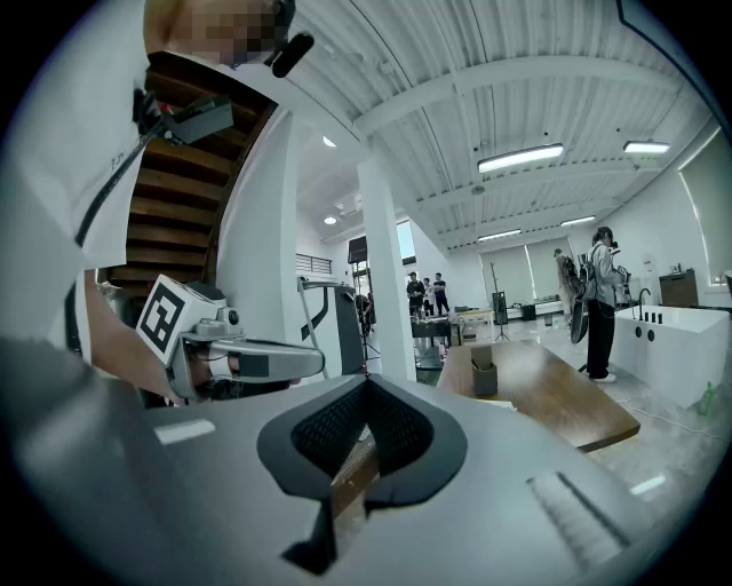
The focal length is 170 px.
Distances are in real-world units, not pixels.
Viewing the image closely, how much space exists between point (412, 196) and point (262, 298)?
2.75m

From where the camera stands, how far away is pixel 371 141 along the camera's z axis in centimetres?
154.3

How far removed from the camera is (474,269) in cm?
509.2

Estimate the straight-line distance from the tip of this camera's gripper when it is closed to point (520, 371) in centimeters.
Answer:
88.2

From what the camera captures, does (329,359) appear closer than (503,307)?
Yes

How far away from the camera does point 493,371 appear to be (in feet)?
1.67

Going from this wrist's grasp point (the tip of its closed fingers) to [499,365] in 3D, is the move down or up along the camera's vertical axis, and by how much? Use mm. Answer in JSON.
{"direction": "down", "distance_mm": 324}

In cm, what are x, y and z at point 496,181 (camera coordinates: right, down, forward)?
(203.6, -172.8, 209.3)

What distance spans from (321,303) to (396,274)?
0.65 m

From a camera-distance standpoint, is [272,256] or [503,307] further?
[503,307]

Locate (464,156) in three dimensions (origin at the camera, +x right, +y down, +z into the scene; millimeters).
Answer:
(1304, -1818, 1810)

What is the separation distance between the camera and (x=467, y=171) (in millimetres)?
2102

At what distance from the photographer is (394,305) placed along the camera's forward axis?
1.40 m

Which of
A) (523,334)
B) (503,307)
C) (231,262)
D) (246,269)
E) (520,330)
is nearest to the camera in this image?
(246,269)

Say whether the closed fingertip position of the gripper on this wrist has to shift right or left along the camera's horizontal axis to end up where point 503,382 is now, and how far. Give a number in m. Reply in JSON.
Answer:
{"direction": "right", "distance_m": 0.547}

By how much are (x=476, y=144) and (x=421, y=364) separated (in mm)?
2788

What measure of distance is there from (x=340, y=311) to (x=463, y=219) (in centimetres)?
394.6

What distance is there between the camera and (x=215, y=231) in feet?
4.74

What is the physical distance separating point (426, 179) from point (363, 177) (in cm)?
134.6

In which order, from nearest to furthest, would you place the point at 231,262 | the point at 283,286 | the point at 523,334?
the point at 283,286 → the point at 231,262 → the point at 523,334

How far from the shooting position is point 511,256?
14.801ft

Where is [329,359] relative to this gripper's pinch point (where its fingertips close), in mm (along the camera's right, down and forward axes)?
(-292, 484, 1143)

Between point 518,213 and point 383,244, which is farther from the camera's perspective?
point 518,213

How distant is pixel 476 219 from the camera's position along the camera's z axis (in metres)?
3.58

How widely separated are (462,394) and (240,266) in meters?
1.63

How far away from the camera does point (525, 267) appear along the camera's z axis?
4270mm

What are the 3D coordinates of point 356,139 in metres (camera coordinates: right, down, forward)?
(-0.122, -1.461, 1.350)
